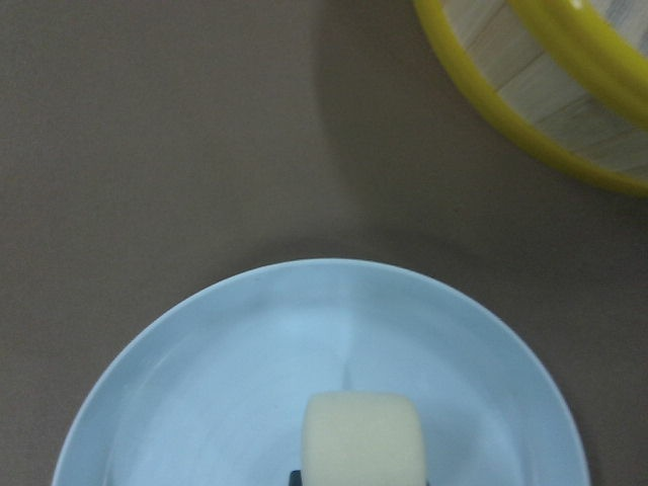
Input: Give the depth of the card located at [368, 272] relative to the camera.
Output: This photo doesn't show any card.
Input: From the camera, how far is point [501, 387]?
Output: Point [501, 387] sits about 17.1 centimetres away.
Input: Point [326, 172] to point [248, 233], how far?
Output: Looks like 3.8 centimetres.
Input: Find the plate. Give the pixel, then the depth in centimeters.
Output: [201, 405], 17.2 centimetres
